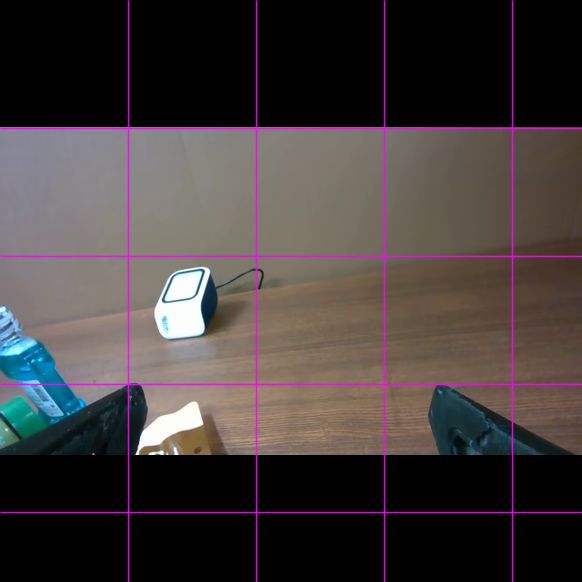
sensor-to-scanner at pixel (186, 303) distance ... 50.5cm
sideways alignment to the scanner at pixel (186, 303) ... left: 17.6cm
